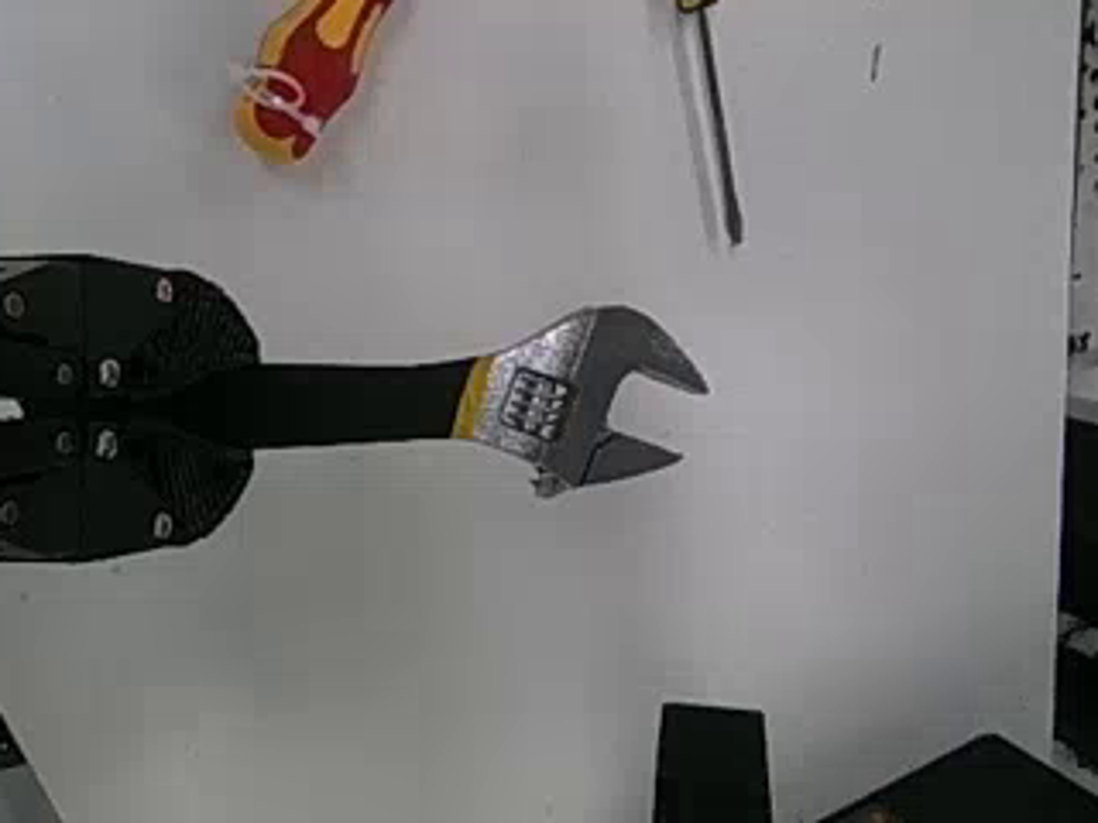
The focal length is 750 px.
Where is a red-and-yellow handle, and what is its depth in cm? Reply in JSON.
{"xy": [317, 39], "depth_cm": 24.5}
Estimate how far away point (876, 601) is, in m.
0.45
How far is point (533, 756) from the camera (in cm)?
38.8
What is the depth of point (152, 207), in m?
0.27
